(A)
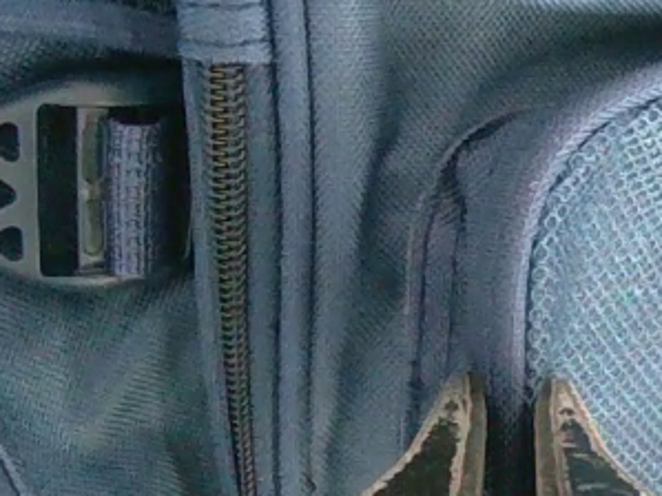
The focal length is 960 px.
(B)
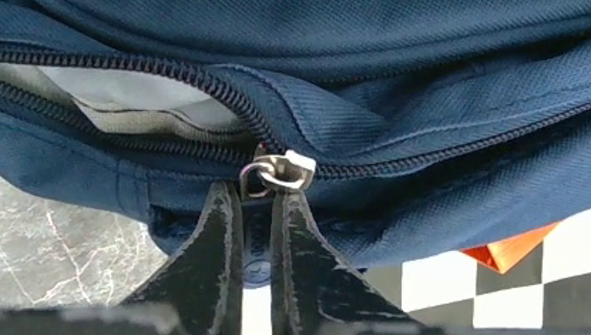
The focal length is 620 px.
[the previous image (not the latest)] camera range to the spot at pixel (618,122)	13.0 cm
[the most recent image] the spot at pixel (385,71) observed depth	15.5 cm
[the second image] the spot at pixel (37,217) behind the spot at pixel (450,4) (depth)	4.9 cm
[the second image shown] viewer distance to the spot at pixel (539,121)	15.1 cm
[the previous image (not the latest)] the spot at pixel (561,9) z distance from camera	14.0 cm
